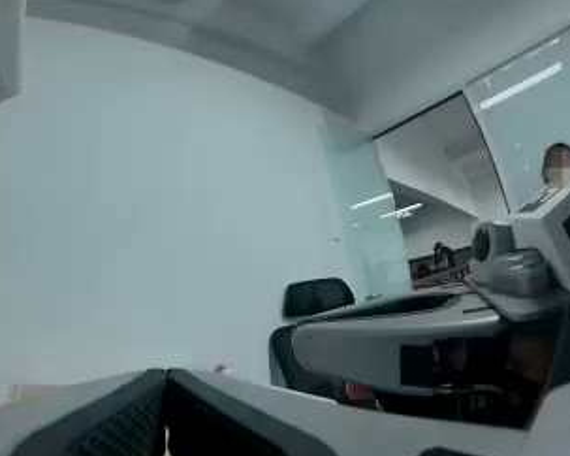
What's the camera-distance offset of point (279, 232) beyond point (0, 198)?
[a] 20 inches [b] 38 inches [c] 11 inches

b

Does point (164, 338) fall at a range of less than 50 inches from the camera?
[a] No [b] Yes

b

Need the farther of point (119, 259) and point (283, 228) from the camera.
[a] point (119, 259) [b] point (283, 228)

b

